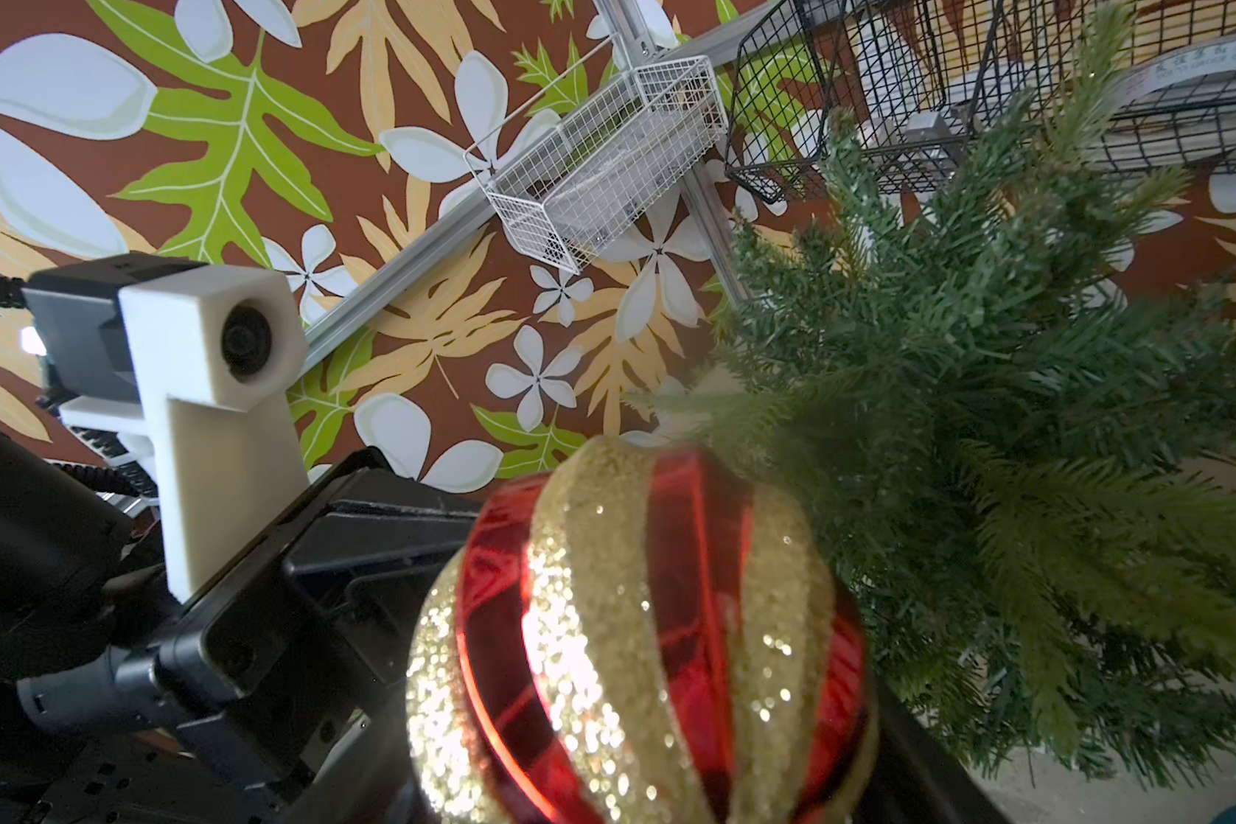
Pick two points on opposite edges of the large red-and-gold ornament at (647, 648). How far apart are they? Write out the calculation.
Real size ≈ 6.4 cm
Endpoints: (411, 648), (864, 648)
Apparent size = 864 − 411 = 453 px
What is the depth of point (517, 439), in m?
0.75
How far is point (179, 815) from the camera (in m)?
0.36
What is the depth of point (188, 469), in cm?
13.2
